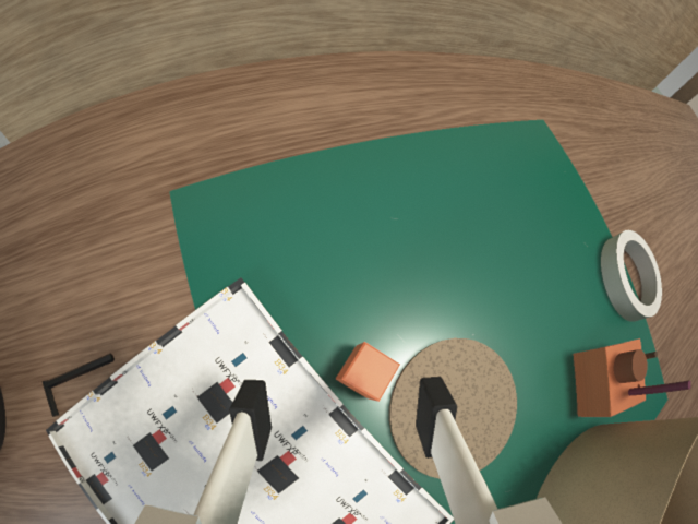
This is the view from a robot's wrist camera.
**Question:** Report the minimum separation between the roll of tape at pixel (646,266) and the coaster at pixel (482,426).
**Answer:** roughly 16.5 cm

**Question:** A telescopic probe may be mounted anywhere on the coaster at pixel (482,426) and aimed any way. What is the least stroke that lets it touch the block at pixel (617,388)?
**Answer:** roughly 7.6 cm

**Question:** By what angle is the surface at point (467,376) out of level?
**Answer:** roughly 0°

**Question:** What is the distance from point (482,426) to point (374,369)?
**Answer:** roughly 10.1 cm

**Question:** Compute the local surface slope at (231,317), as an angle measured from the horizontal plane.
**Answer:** roughly 0°

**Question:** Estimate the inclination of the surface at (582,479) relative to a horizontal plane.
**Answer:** roughly 88°

